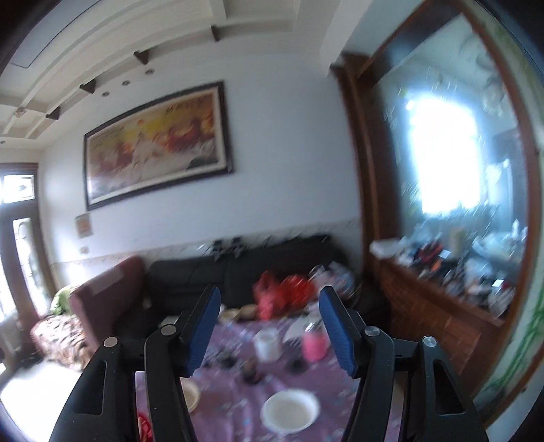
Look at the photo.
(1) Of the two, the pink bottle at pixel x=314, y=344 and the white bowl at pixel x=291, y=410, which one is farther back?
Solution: The pink bottle.
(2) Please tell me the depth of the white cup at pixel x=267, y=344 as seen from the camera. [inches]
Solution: About 26.7in.
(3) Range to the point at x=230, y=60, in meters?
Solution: About 1.639m.
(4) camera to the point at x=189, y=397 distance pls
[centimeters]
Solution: About 51.5cm.
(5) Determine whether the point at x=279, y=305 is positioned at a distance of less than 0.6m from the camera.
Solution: No.
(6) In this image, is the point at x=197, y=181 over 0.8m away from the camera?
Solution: Yes.
